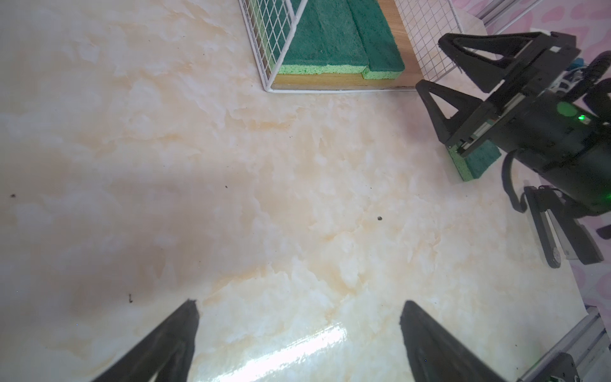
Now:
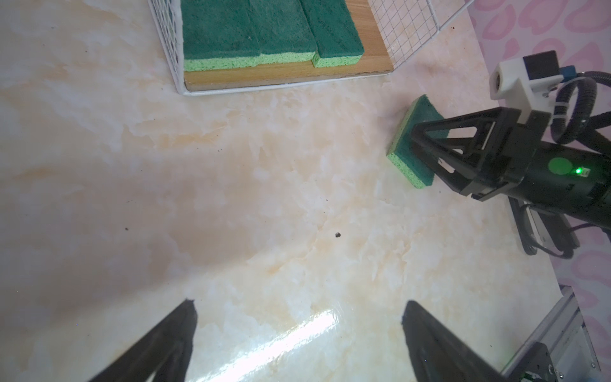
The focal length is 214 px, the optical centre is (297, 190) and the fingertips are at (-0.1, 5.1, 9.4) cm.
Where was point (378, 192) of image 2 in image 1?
[412, 188]
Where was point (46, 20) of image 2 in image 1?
[180, 31]
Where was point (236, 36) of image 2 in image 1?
[312, 49]
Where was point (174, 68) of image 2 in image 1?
[263, 70]
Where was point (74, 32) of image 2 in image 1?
[197, 40]
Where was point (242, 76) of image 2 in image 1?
[310, 80]
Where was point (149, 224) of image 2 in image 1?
[241, 185]
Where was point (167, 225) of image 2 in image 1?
[253, 189]
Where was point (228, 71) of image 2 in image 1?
[300, 76]
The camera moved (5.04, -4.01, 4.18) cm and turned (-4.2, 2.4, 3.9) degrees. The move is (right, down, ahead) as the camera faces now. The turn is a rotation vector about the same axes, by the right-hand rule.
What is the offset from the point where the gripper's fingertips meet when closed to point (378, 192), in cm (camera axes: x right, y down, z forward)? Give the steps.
In image 1: (412, 188)
Lens distortion: small
Corrected for the turn = (412, 188) rotated by (4.2, -2.4, -3.9) degrees = (400, 165)
Shift in y = 165 − 192 = -27 px
Pixels from centre = 165 − 190 = -25 px
Depth = (focal length × move down − pixels from centre × move ahead) / shift = (214 × (-4.01) − (-25) × 4.18) / (-27) = (-858.14 − (-104.5)) / (-27) = -753.64 / (-27) = 27.9 cm
Right of the camera = (x − centre x) × depth / focal length = (378 − 297) × 27.9 / 214 = 10.6 cm
Down from the camera = (y − centre y) × depth / focal length = (192 − 190) × 27.9 / 214 = 0.3 cm
From the fingertips = (right, down, depth) − fingertips = (10.6, 0.3, 27.9) − (-0.1, 5.1, 9.4) = (10.7, -4.8, 18.5) cm
If I closed now, would that point be between the fingertips? no
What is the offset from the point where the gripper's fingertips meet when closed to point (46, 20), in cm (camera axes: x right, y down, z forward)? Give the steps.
In image 1: (180, 31)
Lens distortion: small
Corrected for the turn = (180, 31) rotated by (4.2, -2.4, -3.9) degrees = (148, 10)
Shift in x = 148 − 46 = 102 px
Pixels from centre = 148 − 297 = -149 px
Depth = (focal length × move right − pixels from centre × move ahead) / shift = (214 × 5.04 − (-149) × 4.18) / 102 = (1078.56 − (-622.82)) / 102 = 1701.38 / 102 = 16.7 cm
Right of the camera ≈ -19.6 cm
Down from the camera ≈ -12.5 cm
From the fingertips = (right, down, depth) − fingertips = (-19.6, -12.5, 16.7) − (-0.1, 5.1, 9.4) = (-19.5, -17.6, 7.3) cm
If I closed now, would that point be between the fingertips? no
